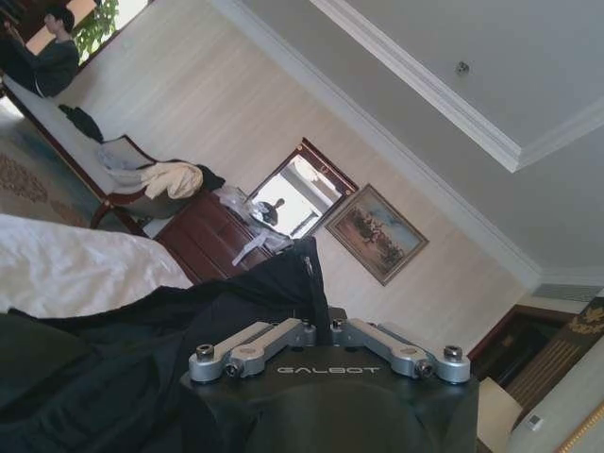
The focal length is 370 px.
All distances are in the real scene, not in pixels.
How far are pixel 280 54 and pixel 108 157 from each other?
2.047m

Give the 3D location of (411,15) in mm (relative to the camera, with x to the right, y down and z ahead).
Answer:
(732, -1376, 2354)

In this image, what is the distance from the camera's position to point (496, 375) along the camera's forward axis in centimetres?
323.9

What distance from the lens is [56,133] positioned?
3.152 m

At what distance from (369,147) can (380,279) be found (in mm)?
1323

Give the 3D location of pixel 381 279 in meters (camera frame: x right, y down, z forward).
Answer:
(0.810, 0.487, 3.546)

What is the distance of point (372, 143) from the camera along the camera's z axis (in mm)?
3726

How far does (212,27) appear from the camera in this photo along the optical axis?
402.4 centimetres

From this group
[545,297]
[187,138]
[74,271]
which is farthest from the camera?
[187,138]

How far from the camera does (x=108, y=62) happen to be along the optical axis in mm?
4063

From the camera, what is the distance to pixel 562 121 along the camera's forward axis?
208.1cm

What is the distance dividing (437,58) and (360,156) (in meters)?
1.350

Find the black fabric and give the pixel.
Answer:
(114, 359)

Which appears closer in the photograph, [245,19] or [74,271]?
[74,271]

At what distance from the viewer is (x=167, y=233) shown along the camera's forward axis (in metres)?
3.271

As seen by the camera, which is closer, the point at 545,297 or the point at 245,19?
the point at 545,297

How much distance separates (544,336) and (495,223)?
1.074 metres

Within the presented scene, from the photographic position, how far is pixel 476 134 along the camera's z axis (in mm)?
2635

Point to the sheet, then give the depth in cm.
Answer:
(76, 270), 100.9 cm
